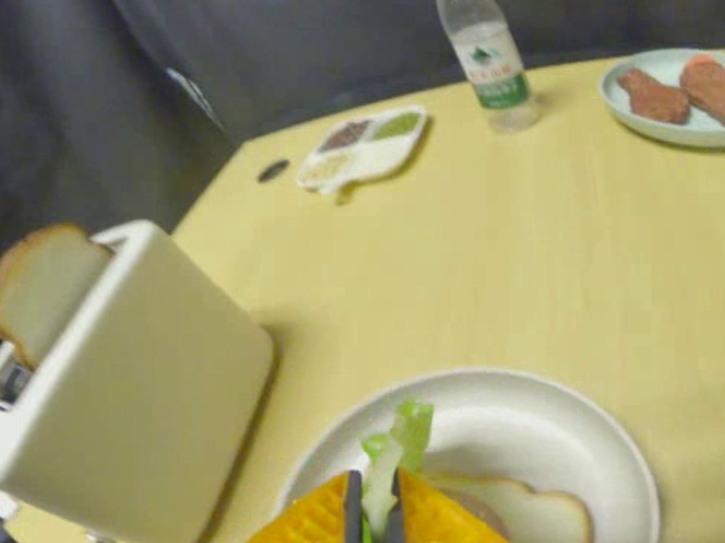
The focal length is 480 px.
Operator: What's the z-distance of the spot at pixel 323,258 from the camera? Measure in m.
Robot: About 0.475 metres
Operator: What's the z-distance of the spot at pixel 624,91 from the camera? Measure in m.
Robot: About 0.469 metres
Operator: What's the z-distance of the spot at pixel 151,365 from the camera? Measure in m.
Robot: About 0.279 metres
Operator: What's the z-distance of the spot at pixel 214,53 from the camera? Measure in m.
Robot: About 0.825 metres
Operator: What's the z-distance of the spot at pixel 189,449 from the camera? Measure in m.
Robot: About 0.288 metres
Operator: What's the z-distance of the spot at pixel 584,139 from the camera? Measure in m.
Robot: About 0.464 metres
